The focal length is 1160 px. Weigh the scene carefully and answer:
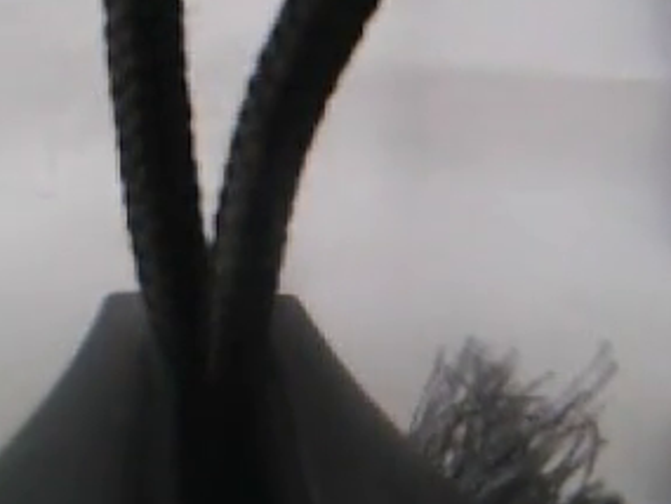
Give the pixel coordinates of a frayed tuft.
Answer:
(530, 446)

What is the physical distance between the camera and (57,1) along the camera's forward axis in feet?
1.522

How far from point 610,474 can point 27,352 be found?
23.2 centimetres

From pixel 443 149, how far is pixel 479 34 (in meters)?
0.052

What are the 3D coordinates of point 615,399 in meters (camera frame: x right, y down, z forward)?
(0.109, 0.056, 0.479)

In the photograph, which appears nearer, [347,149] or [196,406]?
[196,406]

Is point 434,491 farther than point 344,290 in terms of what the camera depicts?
No

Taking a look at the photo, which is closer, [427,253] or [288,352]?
[288,352]

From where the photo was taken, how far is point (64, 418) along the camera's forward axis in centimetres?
9.0

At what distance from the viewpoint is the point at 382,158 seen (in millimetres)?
476

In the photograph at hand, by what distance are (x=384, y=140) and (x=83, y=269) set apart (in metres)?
0.133

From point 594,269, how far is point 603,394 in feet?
0.160

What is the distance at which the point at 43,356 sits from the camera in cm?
45.1

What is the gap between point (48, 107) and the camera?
0.460m

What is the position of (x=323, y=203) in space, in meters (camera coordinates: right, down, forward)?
(-0.005, -0.019, 0.471)

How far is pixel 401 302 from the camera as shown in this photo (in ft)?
1.546

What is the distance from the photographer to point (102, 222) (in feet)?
1.505

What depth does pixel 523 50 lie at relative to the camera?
488 mm
